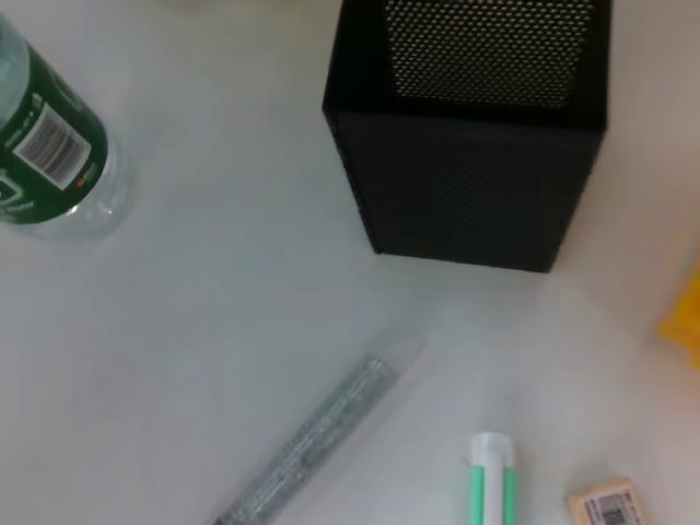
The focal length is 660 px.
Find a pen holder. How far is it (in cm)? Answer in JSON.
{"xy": [470, 143], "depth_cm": 17.6}
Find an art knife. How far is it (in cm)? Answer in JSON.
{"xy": [312, 443], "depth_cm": 23.9}
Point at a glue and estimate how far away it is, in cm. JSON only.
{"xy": [492, 486], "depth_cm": 22.9}
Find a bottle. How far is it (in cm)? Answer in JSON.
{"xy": [49, 153], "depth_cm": 23.9}
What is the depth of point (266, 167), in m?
0.292
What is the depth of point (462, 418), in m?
0.244
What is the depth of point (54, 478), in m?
0.257
